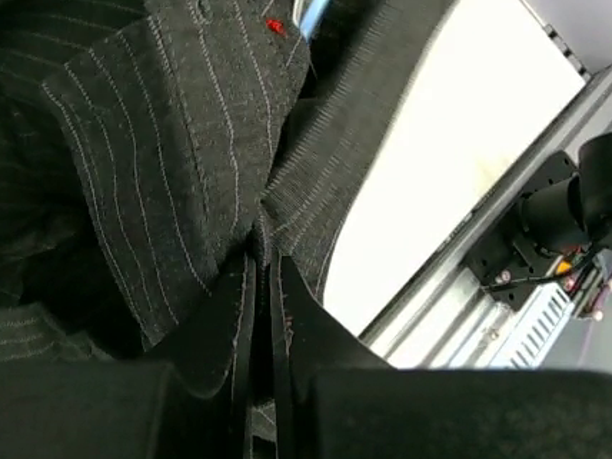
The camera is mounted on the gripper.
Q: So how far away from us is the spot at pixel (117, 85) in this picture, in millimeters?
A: 144mm
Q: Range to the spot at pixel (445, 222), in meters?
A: 0.528m
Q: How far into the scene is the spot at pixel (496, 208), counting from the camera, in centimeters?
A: 55.5cm
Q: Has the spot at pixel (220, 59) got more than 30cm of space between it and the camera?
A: No
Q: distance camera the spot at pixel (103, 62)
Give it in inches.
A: 5.8in
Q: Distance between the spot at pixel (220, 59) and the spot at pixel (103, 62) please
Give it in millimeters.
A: 36mm
